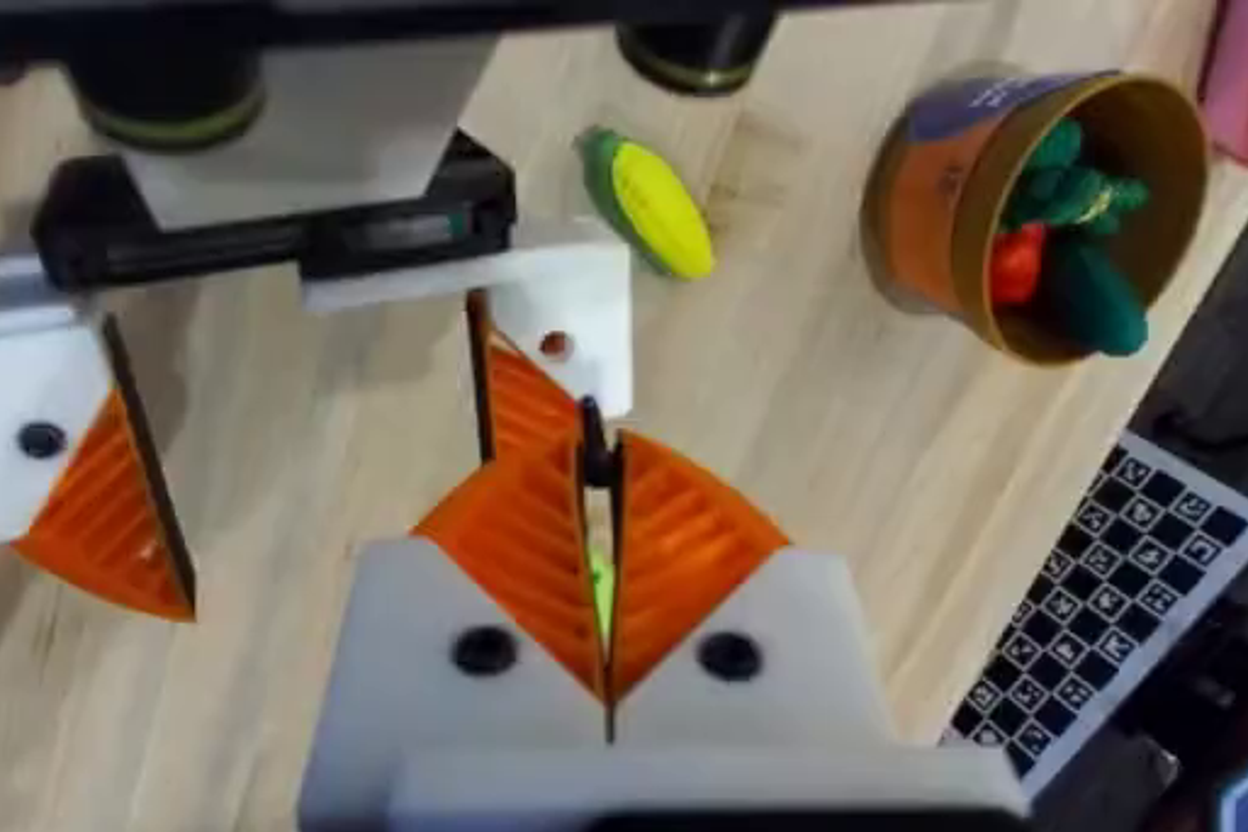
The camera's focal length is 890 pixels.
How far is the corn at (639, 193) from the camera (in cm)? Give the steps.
True span ≈ 9.0 cm
Edges: (587, 132), (708, 274)
Span in pixels = √((708 − 587)² + (274 − 132)²) = 187 px
Distance = focal length × true span / span in pixels = 890 × 9.0 / 187 = 42.8 cm
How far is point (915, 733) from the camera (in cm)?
71.9
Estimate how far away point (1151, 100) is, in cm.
41.8
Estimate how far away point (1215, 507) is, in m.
1.476
